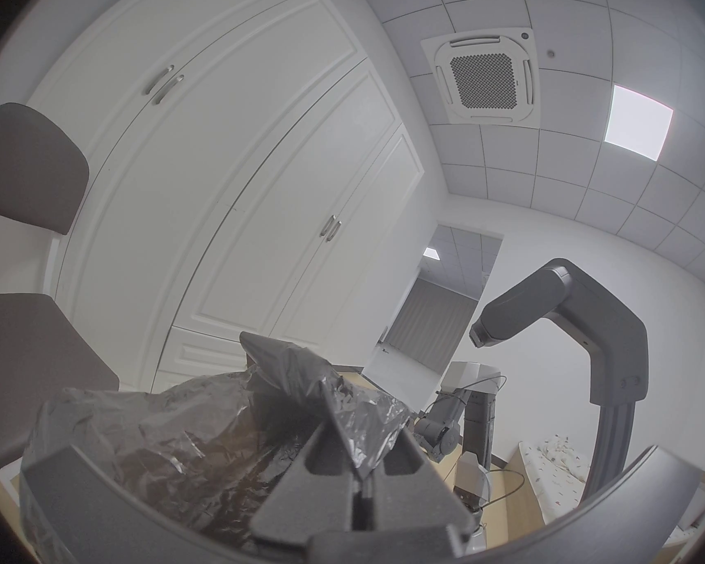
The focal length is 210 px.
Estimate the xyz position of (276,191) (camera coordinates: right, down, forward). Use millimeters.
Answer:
(-269, -319, 700)

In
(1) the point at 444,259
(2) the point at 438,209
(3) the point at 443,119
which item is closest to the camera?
(3) the point at 443,119

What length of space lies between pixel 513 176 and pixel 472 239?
1810mm

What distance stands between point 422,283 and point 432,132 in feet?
16.10

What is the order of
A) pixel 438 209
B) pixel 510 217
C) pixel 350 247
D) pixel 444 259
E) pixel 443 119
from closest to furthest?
pixel 350 247 < pixel 443 119 < pixel 510 217 < pixel 438 209 < pixel 444 259

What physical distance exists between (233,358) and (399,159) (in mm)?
1285

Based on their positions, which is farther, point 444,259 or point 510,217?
point 444,259

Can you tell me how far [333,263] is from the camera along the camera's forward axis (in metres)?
1.02

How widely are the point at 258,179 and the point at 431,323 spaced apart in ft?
21.90

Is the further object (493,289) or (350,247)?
(493,289)

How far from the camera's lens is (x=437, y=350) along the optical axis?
603.3 centimetres

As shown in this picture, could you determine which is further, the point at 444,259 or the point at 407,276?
the point at 444,259

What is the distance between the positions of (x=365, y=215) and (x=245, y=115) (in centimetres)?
69.1

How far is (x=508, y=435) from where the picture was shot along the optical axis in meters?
1.50

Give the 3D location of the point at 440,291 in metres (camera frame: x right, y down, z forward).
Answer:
(2.848, 0.309, 6.568)

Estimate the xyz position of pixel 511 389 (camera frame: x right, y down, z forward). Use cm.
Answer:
(159.1, 108.5, 166.3)

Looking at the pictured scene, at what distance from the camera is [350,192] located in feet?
3.06

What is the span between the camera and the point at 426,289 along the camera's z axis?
6.38 meters

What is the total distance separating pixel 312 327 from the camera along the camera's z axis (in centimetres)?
106.8

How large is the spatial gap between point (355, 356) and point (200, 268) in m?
2.24

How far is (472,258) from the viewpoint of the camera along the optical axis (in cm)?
423.2

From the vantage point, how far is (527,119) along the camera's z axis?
119.1 cm

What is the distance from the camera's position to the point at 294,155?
27.14 inches
